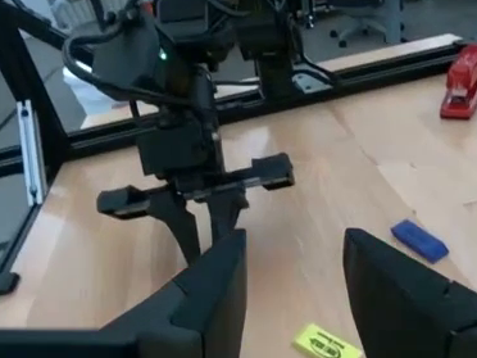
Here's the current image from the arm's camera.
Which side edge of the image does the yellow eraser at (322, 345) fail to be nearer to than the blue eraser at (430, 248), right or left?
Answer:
Right.
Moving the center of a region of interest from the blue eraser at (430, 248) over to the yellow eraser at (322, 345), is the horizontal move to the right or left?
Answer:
Left.
